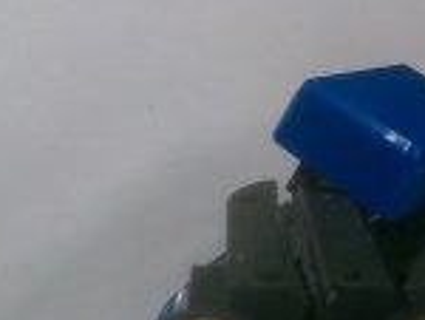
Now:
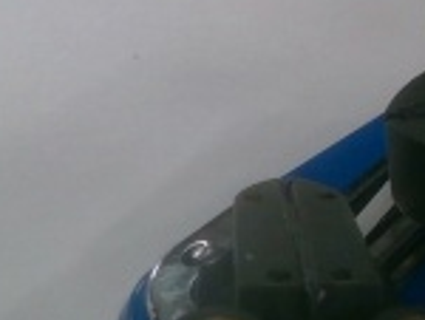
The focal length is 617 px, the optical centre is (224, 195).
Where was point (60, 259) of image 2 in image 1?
[95, 285]
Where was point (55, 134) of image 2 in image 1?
[84, 177]
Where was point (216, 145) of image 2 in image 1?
[224, 185]
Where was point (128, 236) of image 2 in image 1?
[152, 265]
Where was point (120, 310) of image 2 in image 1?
out of view
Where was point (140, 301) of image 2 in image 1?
out of view
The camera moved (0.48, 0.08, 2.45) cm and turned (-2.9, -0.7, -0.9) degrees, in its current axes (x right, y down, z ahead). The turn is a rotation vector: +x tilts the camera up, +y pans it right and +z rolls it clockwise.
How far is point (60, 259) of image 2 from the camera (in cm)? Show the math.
Same point in image 1: (95, 285)
Lens distortion: small
Without the rotation = (95, 285) rotated by (2.9, 0.7, 0.9) degrees = (102, 251)
Parallax in x = 102 - 60 = 42 px
Pixels from centre = 102 - 224 = -122 px
Depth = (focal length * move right - pixels from centre * move ahead) / parallax = (617 * 0.48 - (-122) * 2.45) / 42 = (296.16 - (-298.9)) / 42 = 595.06 / 42 = 14.2 cm
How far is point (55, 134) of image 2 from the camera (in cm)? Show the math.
Same point in image 1: (84, 177)
Lens distortion: small
Without the rotation = (84, 177) rotated by (2.9, 0.7, 0.9) degrees = (92, 144)
Parallax in x = 92 - 55 = 37 px
Pixels from centre = 92 - 224 = -132 px
Depth = (focal length * move right - pixels from centre * move ahead) / parallax = (617 * 0.48 - (-132) * 2.45) / 37 = (296.16 - (-323.4)) / 37 = 619.56 / 37 = 16.7 cm
